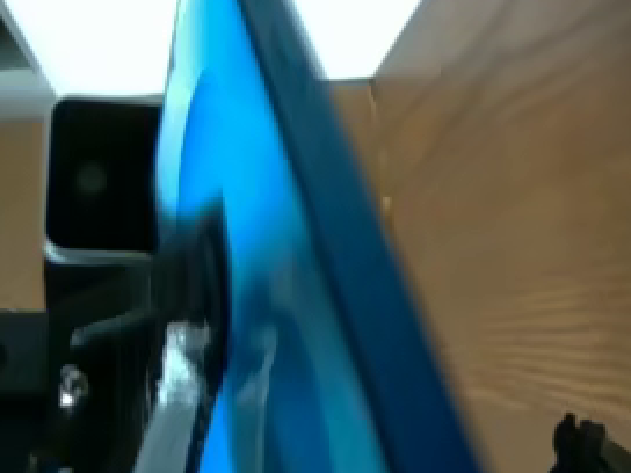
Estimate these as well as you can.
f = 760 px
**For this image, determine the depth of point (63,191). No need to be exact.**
Depth: 19 cm.

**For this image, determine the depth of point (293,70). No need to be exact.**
Depth: 11 cm.

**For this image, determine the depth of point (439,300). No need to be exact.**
Depth: 71 cm.

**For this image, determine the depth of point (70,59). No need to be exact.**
Depth: 73 cm.

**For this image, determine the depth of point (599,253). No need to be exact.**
Depth: 43 cm.

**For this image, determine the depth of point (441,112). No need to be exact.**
Depth: 65 cm.

